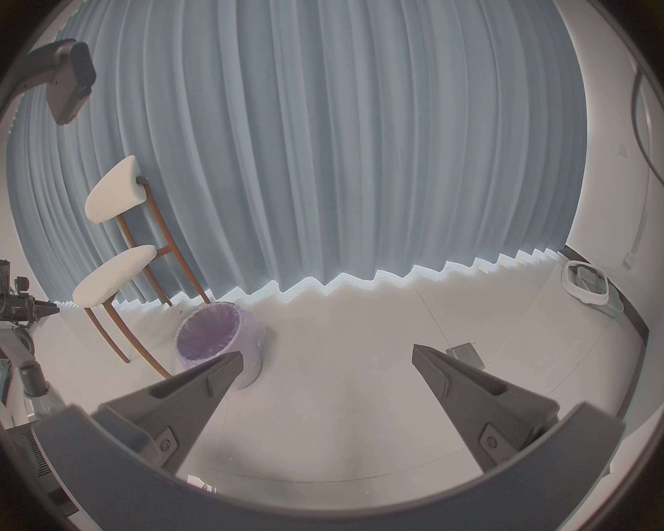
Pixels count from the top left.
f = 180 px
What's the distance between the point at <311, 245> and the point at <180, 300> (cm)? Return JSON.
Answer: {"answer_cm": 85.2}
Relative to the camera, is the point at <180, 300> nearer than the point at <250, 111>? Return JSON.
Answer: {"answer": false}
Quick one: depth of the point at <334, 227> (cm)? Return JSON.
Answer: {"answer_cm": 80.1}
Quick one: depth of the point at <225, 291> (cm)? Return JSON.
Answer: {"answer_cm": 90.1}
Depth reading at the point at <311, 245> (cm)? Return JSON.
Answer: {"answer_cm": 84.4}
